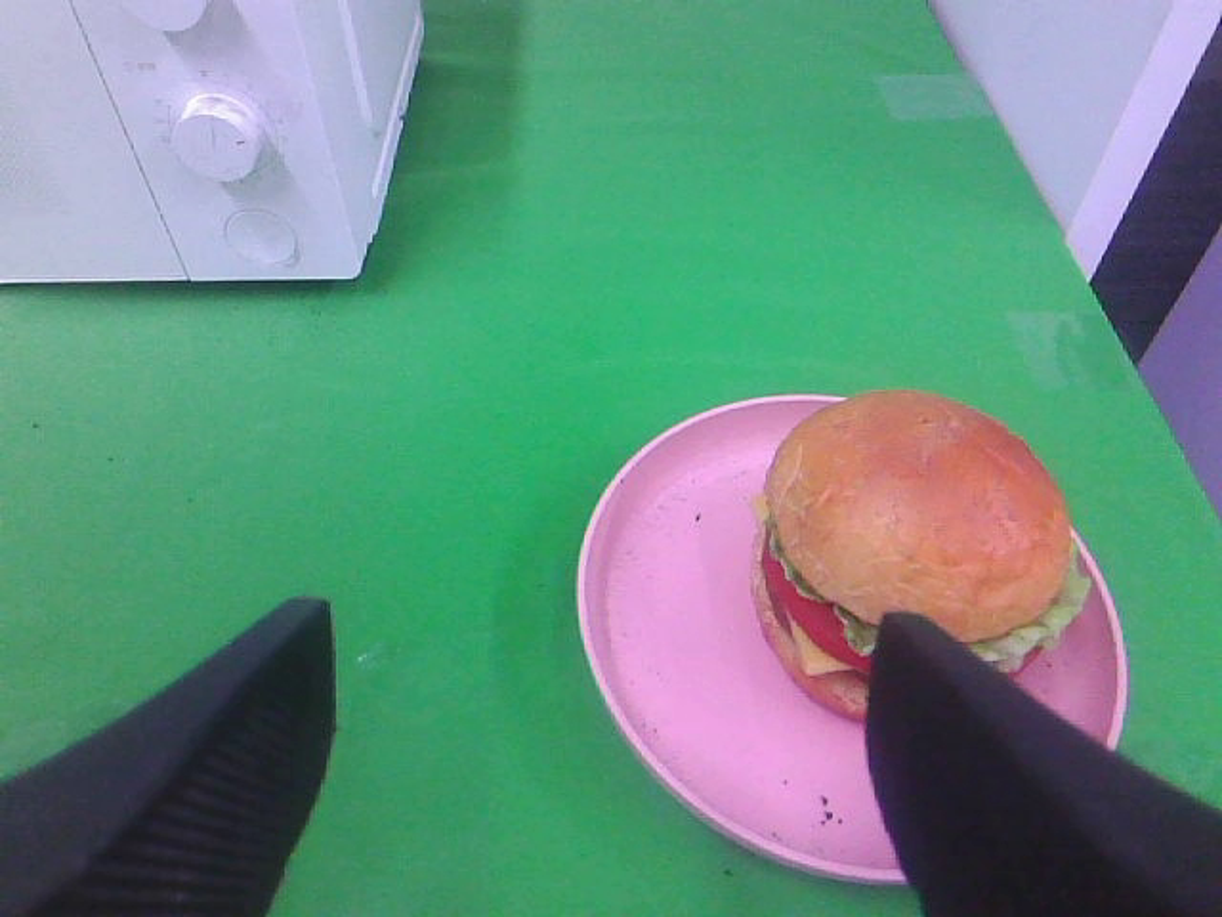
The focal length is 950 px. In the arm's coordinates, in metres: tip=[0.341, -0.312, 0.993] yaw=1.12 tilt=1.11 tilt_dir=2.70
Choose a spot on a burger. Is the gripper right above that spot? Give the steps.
Burger: pixel (917, 545)
Spot straight below the gripper: below the picture
Offset right in the picture ≈ 0.097 m
Offset up in the picture ≈ 0.112 m
Picture right, in the arm's axes = (cos(yaw), sin(yaw)) = (cos(1.12), sin(1.12)) = (0.436, 0.900)
Picture up, in the arm's axes = (-sin(yaw), cos(yaw)) = (-0.900, 0.436)
Move = offset right · picture right + offset up · picture up = 0.097 · (0.436, 0.900) + 0.112 · (-0.900, 0.436) = (-0.059, 0.136) m
New position = tip + move = (0.341, -0.312) + (-0.059, 0.136) = (0.282, -0.176) m
Length of the move = √((-0.059)² + 0.136²) = 0.148 m
Lined up (within 0.02 m)? 0.148 ≥ 0.02, so no
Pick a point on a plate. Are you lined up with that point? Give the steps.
Plate: pixel (669, 652)
Spot straight below the gripper: below the picture
Offset right in the picture ≈ 0.028 m
Offset up in the picture ≈ 0.135 m
Picture right, in the arm's axes = (cos(yaw), sin(yaw)) = (cos(1.12), sin(1.12)) = (0.436, 0.900)
Picture up, in the arm's axes = (-sin(yaw), cos(yaw)) = (-0.900, 0.436)
Move = offset right · picture right + offset up · picture up = 0.028 · (0.436, 0.900) + 0.135 · (-0.900, 0.436) = (-0.109, 0.084) m
New position = tip + move = (0.341, -0.312) + (-0.109, 0.084) = (0.232, -0.228) m
Length of the move = √((-0.109)² + 0.084²) = 0.138 m
Lined up (within 0.02 m)? 0.138 ≥ 0.02, so no
